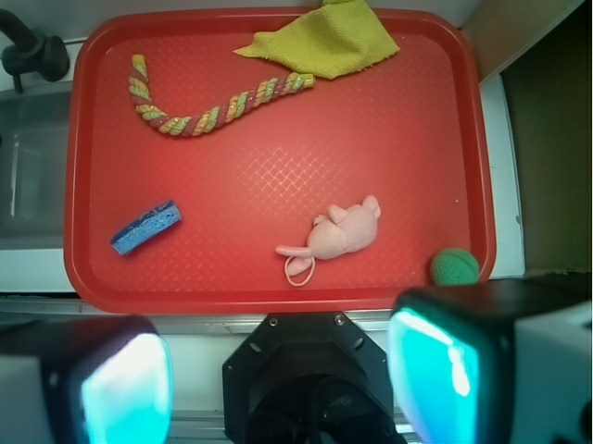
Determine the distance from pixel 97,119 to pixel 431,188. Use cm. 35.1 cm
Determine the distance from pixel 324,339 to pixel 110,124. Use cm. 30.3 cm
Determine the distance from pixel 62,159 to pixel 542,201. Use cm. 49.0 cm
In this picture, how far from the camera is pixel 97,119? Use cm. 30.8 cm
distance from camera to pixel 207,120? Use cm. 29.7 cm
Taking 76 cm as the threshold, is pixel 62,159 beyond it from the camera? No
